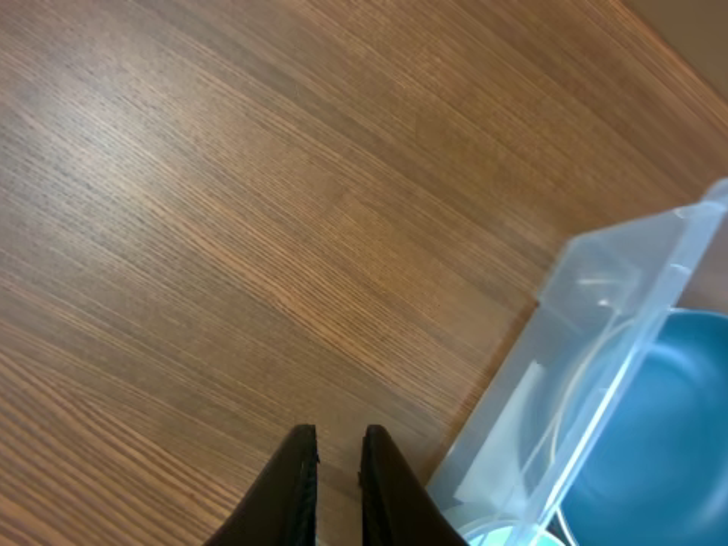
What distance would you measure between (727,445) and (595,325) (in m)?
0.163

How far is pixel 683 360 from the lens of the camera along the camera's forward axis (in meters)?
0.395

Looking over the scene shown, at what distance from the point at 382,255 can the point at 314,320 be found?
70 millimetres

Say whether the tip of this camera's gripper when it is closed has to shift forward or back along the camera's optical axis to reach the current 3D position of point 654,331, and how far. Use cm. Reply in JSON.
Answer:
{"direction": "forward", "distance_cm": 18.6}

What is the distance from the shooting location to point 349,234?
1.191 feet

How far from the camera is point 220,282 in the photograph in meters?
0.337

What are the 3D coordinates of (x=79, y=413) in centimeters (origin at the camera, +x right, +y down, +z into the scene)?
(-18.6, 9.2, 31.2)

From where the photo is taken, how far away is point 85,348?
313 mm

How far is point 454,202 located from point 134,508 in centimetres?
31.5

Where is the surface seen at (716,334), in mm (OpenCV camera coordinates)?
(256, 45, 365)

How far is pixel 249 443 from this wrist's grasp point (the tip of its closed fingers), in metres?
0.270

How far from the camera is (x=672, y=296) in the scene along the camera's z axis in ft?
0.922

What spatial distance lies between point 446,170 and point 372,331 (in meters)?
0.137

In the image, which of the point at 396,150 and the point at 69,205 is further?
the point at 396,150

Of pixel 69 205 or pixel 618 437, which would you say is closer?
pixel 69 205

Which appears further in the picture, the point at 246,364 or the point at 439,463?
the point at 439,463

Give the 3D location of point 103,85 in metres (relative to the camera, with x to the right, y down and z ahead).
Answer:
(-0.174, -0.125, 0.320)

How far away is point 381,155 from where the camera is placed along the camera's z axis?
371 mm

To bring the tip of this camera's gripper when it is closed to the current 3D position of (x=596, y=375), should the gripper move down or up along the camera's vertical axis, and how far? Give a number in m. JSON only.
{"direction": "down", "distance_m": 0.030}

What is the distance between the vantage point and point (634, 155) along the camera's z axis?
43.2cm

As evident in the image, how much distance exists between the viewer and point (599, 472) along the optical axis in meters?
0.400

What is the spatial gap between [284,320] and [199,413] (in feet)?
0.280

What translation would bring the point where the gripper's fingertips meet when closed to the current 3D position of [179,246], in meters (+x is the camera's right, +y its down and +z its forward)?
(-0.121, -0.052, 0.236)

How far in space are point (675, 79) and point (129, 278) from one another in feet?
1.586

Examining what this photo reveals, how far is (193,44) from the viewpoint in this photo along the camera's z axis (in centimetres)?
33.6
